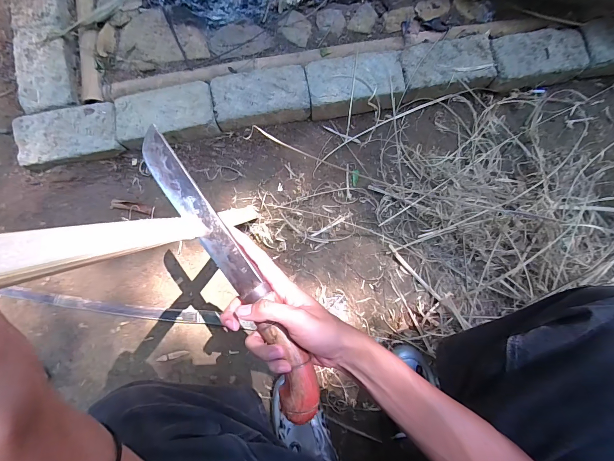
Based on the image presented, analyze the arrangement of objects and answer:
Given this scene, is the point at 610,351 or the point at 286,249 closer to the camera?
the point at 610,351

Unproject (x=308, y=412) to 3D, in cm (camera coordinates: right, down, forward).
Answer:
(0.1, 17.9, 30.9)

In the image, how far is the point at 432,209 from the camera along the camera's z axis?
676 mm

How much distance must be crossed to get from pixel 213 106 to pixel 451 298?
64.0 centimetres

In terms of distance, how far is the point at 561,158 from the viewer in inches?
27.43

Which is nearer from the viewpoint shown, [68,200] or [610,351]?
[610,351]

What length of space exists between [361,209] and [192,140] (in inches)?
16.29

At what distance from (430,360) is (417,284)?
154mm

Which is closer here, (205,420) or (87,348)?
(205,420)

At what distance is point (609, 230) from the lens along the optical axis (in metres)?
0.68

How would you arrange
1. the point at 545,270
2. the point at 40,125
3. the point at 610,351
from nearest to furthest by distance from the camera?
the point at 610,351
the point at 545,270
the point at 40,125

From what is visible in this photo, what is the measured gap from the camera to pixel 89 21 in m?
0.73

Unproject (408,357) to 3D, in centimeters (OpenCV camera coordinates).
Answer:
(19.5, 24.4, 60.4)

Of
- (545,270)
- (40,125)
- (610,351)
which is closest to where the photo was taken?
(610,351)

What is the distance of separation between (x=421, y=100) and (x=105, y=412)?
79.3 centimetres

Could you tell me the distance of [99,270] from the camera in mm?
688

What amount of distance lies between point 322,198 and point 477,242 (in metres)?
0.34

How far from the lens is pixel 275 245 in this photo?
696 millimetres

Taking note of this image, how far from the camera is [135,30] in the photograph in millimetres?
729

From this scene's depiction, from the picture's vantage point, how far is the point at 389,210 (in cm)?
70.8

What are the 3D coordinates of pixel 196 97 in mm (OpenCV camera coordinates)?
(-238, -287, 678)

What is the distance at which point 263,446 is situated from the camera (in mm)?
351

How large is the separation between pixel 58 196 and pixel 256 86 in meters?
0.50
